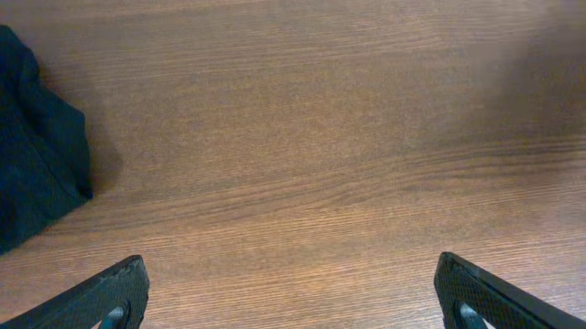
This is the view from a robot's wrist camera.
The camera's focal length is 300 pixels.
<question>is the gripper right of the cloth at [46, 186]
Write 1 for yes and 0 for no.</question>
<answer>1</answer>
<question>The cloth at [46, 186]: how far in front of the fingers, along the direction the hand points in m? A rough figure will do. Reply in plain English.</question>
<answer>0.15 m from the fingertips.</answer>
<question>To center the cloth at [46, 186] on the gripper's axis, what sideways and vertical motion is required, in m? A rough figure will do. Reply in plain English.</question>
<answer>The gripper should go 0.22 m left and 0.06 m down.</answer>
